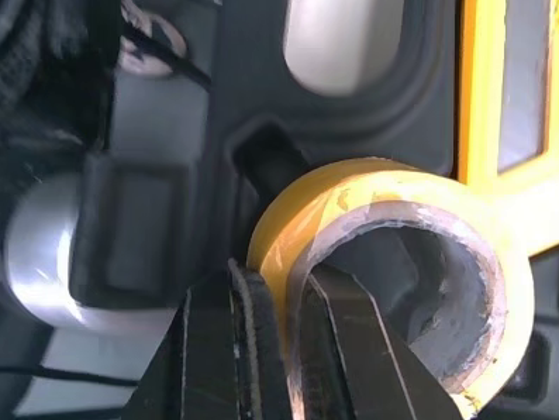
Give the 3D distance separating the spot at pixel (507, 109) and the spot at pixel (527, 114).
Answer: 0.4 cm
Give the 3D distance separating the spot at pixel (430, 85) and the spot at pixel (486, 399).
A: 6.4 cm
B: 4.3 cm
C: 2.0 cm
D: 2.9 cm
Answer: A: 6.4 cm
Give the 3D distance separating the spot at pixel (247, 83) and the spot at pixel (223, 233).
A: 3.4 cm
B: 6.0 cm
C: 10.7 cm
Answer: A: 3.4 cm
